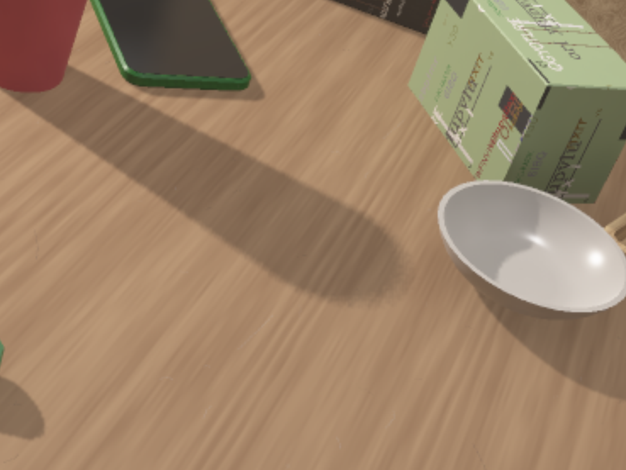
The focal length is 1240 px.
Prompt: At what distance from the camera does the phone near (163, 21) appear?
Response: 713 mm.

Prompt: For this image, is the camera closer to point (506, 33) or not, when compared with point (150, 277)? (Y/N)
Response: N.

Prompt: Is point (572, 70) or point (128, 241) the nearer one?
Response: Point (128, 241).

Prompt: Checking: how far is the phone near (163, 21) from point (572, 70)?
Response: 233 mm.

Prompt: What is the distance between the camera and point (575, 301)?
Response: 615 mm.

